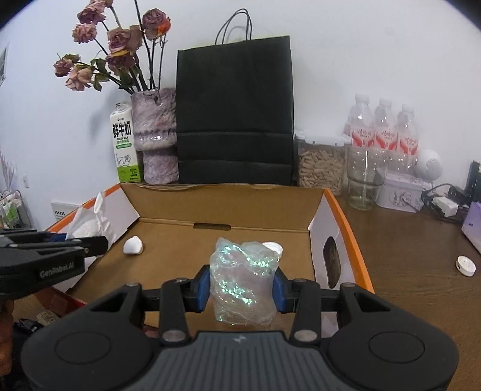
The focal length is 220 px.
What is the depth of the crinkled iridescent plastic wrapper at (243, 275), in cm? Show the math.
Physical span ~ 5.1 cm
Edge pixels: (241, 324), (245, 242)
Span in the image = sqrt((245 - 241)**2 + (324 - 242)**2) = 82 px
Depth = focal length * physical span / span in the image = 220 * 5.1 / 82 = 13.7 cm
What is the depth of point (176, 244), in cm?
30.4
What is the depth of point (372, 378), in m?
0.04
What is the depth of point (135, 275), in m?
0.24
